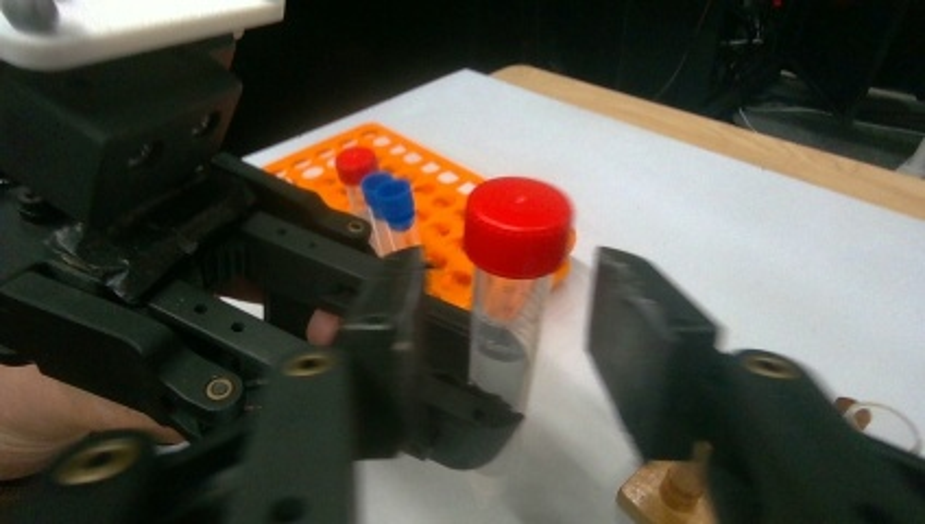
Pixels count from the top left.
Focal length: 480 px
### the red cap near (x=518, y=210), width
0.016 metres

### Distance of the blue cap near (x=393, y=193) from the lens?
0.208 metres

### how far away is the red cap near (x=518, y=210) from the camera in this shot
0.070 metres

